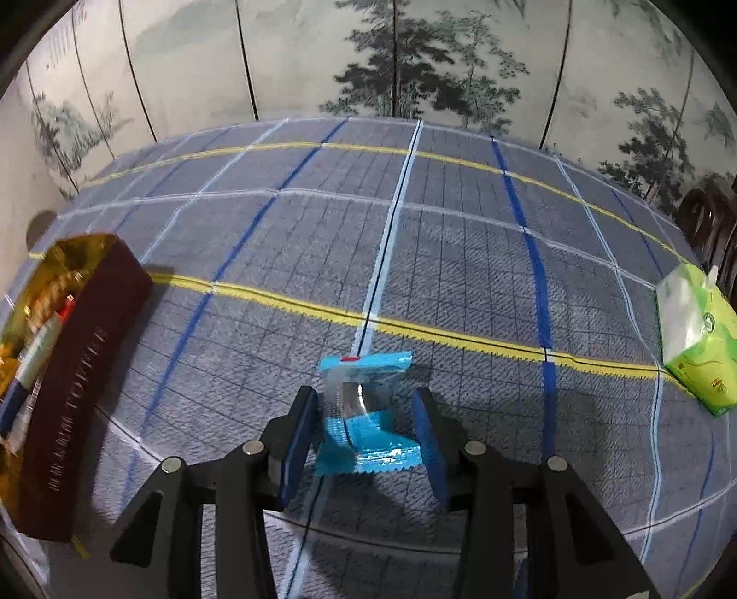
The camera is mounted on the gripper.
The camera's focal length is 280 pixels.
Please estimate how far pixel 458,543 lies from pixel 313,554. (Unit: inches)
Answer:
Around 2.5 inches.
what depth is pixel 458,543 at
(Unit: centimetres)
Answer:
Approximately 8.9 centimetres.
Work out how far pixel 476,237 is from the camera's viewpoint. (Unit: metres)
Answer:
Close to 0.187 metres.
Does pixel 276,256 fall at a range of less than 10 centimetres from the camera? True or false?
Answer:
false
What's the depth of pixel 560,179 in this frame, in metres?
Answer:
I'd say 0.258 metres.
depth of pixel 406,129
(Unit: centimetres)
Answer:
That's 31.0 centimetres.
